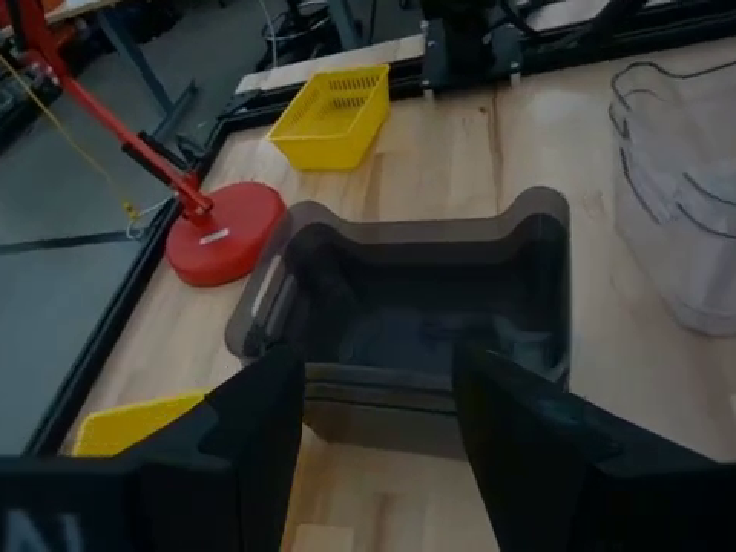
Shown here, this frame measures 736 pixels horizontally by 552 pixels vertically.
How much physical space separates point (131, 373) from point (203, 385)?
0.290 ft

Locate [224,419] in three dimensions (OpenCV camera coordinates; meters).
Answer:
(-0.020, 0.020, 0.067)

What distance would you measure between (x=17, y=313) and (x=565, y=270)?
259.1 centimetres

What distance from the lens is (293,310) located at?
37.5 centimetres

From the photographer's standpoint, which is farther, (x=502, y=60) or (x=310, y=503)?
(x=502, y=60)

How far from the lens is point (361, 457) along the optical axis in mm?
358

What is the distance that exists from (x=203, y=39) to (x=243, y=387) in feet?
15.11

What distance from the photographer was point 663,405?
33.0cm

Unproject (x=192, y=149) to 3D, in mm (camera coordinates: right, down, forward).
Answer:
(-257, -184, 712)

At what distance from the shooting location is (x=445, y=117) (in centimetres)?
62.1

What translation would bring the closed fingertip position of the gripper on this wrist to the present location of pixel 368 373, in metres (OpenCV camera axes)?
(-0.004, 0.031, 0.149)

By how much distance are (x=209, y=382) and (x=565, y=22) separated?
2.090 feet

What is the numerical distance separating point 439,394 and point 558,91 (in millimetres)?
471

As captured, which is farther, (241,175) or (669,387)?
(241,175)

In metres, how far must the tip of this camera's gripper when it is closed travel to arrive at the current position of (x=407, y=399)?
0.17

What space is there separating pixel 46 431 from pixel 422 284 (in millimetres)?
366

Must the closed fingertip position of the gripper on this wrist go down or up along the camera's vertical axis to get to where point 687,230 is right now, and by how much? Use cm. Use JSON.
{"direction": "up", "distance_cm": 5.7}

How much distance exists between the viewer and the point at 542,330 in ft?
1.23

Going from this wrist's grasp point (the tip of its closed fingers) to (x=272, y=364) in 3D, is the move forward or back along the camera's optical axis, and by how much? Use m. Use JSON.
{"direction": "back", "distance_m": 0.021}

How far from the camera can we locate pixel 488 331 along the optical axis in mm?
393

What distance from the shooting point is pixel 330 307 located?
1.356ft

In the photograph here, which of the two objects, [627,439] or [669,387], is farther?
[669,387]

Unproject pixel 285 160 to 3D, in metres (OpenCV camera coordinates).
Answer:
(-0.110, -0.154, 0.659)

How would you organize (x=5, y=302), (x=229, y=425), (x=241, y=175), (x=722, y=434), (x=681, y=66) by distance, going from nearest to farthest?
(x=229, y=425) < (x=722, y=434) < (x=681, y=66) < (x=241, y=175) < (x=5, y=302)

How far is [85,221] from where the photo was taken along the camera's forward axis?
2591 millimetres

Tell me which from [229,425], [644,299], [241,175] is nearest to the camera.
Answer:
[229,425]

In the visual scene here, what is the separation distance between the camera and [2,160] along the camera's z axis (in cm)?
355.2
